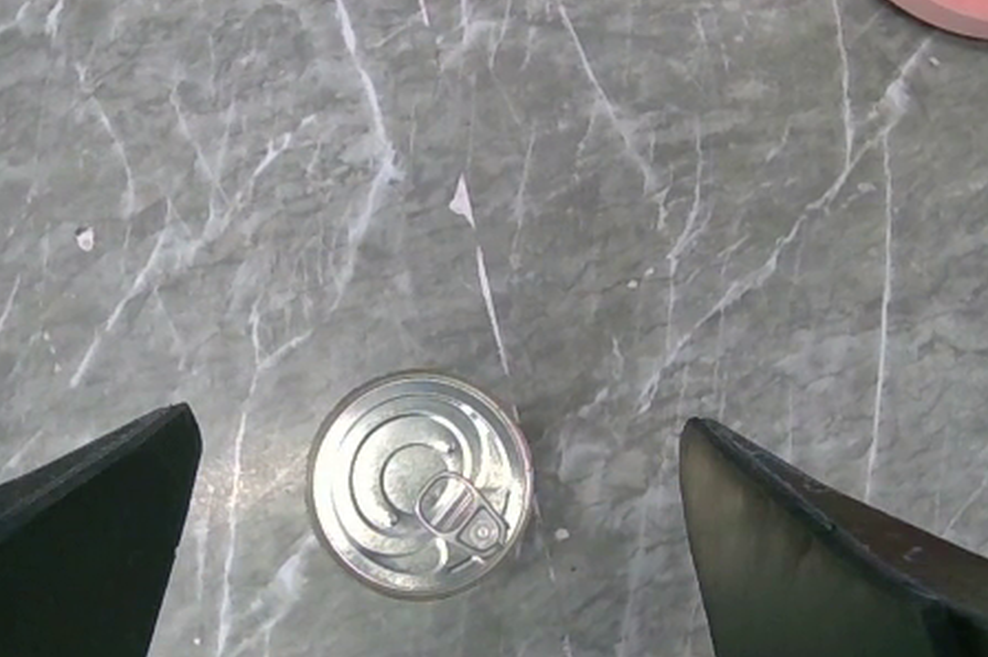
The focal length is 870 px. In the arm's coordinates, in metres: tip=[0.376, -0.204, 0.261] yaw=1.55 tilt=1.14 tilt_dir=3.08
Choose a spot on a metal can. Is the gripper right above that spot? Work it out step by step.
Metal can: at (420, 464)
Where the gripper would land: (415, 491)
Error right in the image ≈ 0.001 m
Error up in the image ≈ 0.009 m
Image right, in the arm's axes = (cos(yaw), sin(yaw)) = (cos(1.55), sin(1.55)) = (0.021, 1.000)
Image up, in the arm's axes = (-sin(yaw), cos(yaw)) = (-1.000, 0.021)
Move = error right × image right + error up × image up = 0.001 × (0.021, 1.000) + 0.009 × (-1.000, 0.021) = (-0.009, 0.001) m
Goal = tip + move = (0.376, -0.204) + (-0.009, 0.001) = (0.367, -0.203) m
Distance to move = √((-0.009)² + 0.001²) = 0.009 m
Lined up (within 0.02 m)? 0.009 < 0.02, so yes
